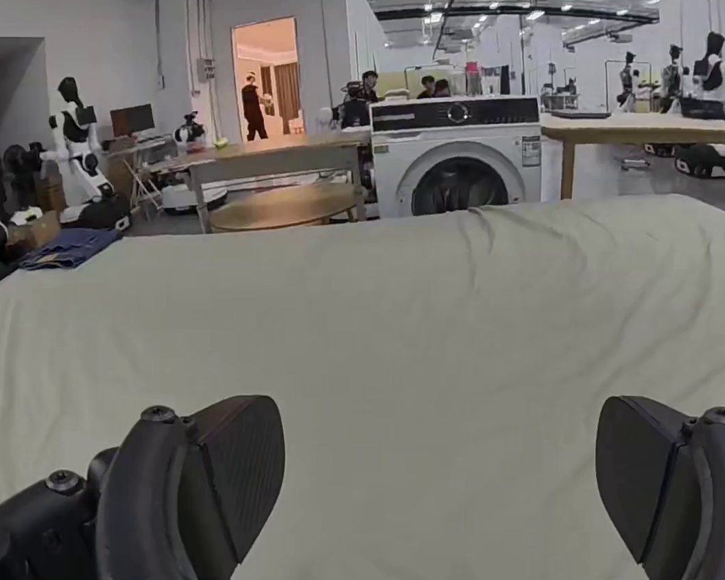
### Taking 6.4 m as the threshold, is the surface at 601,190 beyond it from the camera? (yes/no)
No.

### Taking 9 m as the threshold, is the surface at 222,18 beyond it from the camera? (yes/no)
No.

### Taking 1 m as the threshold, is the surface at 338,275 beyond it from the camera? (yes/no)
No.

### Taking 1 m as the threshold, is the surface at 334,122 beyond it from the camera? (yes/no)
Yes.

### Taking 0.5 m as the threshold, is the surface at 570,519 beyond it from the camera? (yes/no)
No.

